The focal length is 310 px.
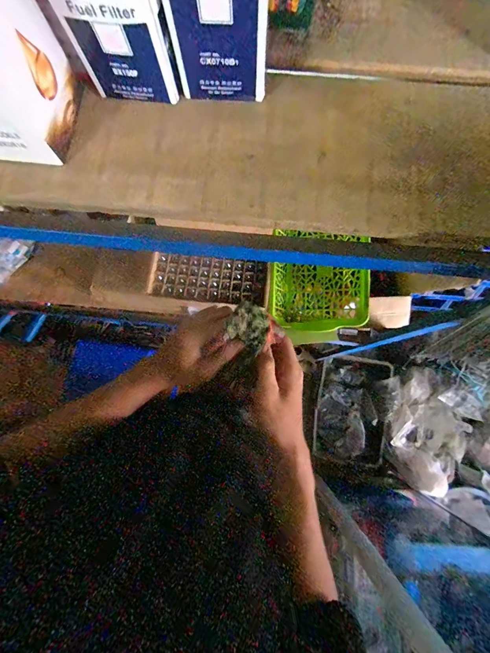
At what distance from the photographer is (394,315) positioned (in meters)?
0.69

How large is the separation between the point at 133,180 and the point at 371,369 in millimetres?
1180

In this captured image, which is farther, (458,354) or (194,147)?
(458,354)

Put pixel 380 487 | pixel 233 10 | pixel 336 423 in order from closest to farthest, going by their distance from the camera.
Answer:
pixel 233 10, pixel 380 487, pixel 336 423

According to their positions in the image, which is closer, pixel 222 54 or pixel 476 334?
pixel 222 54

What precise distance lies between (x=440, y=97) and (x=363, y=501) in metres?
1.20

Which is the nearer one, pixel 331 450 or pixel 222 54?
pixel 222 54

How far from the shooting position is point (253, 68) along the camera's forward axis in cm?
29.3

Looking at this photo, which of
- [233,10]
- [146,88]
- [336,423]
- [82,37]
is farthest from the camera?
[336,423]

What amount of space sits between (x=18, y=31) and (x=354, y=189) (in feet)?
1.02

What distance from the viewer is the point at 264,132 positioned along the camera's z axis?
1.041 ft

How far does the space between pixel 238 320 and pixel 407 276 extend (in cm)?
55.6

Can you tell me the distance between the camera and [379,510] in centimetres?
108.3

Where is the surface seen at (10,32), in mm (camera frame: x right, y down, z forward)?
(-181, -227, 235)

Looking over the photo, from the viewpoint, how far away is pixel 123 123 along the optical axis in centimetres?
32.4

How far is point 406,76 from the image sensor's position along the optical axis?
13.29 inches

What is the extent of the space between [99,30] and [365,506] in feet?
4.44

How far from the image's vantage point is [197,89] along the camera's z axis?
31.7 cm

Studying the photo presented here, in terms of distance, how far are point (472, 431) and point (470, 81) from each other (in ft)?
4.28

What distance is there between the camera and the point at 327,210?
0.30m

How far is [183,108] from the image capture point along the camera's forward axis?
327mm

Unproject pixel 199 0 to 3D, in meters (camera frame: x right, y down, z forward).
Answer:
(-0.035, -0.254, 0.238)

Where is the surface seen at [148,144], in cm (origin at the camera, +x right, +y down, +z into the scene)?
(-10.0, -18.9, 31.7)
